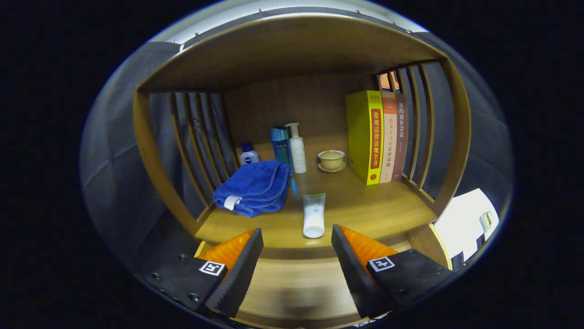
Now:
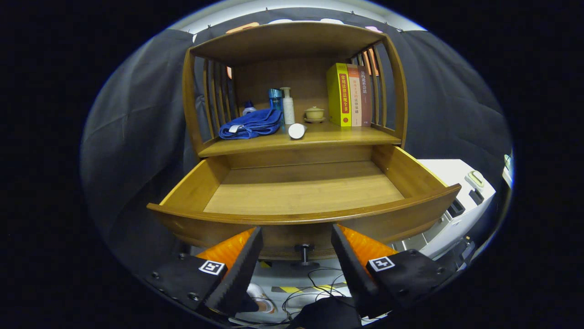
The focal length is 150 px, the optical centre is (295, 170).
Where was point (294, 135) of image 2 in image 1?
[310, 233]
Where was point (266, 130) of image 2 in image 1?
[272, 207]
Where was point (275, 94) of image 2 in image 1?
[280, 136]
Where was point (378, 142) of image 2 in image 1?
[411, 225]
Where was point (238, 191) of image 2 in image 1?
hidden
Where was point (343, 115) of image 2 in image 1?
[371, 171]
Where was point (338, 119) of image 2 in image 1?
[363, 174]
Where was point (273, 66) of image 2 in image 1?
[272, 89]
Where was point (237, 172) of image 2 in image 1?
hidden
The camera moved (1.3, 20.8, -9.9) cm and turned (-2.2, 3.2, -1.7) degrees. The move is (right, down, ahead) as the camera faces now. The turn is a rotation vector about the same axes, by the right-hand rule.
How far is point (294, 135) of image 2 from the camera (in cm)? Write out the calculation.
In image 1: (310, 233)
Lens distortion: too large to triangulate
Depth by eye: about 33.8 cm
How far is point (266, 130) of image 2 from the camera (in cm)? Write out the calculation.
In image 1: (272, 207)
Lens distortion: too large to triangulate
Depth by eye: about 42.0 cm
